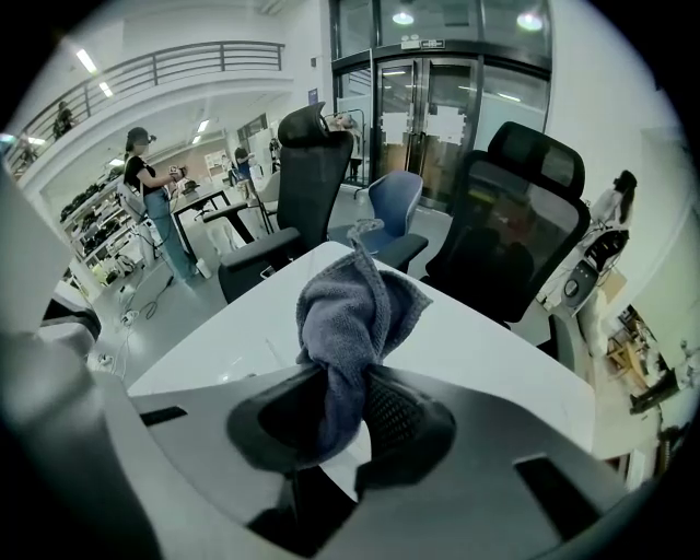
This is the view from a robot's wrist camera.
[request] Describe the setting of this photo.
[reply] It is a bright, open indoor workspace with office chairs, glass doors and a railed upper level.
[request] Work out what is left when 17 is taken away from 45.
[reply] Taking 17 away from 45 leaves 28.
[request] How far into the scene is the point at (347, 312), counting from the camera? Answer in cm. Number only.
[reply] 9.5
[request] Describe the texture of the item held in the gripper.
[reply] soft, fuzzy and towel-like
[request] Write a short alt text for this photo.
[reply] A robot gripper holds up a blue-grey cloth over a white table in a busy indoor workspace.
